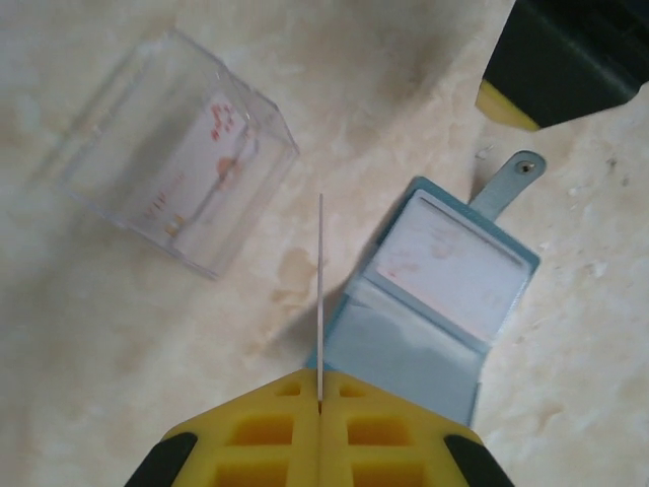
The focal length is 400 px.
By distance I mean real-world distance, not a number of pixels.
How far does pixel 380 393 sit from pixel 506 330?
0.741ft

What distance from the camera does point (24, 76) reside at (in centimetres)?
25.8

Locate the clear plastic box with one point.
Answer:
[176, 207]

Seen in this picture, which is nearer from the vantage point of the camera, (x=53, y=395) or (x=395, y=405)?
(x=395, y=405)

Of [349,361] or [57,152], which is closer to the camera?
[349,361]

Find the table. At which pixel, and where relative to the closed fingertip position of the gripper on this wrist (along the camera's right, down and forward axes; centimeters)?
(122, 336), offset (-12.2, 2.1, 15.1)

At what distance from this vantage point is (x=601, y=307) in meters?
0.280

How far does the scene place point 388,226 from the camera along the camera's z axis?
0.883 ft

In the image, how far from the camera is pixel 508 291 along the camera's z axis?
26.1 cm

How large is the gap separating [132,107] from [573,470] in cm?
38.0

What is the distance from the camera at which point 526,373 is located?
26.8 centimetres

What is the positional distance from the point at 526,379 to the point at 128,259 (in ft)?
0.900

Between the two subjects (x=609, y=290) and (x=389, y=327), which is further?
(x=609, y=290)

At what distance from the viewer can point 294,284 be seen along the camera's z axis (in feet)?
0.853

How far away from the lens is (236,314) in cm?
25.4

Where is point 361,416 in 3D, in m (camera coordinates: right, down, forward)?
(0.008, 0.030, 0.070)

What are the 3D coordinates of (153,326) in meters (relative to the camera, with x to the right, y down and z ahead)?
(-0.102, 0.049, 0.248)

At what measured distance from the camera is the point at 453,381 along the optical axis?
24.5 centimetres

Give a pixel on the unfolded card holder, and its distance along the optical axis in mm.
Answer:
[435,294], 256 mm

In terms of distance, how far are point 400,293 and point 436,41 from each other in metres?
0.189
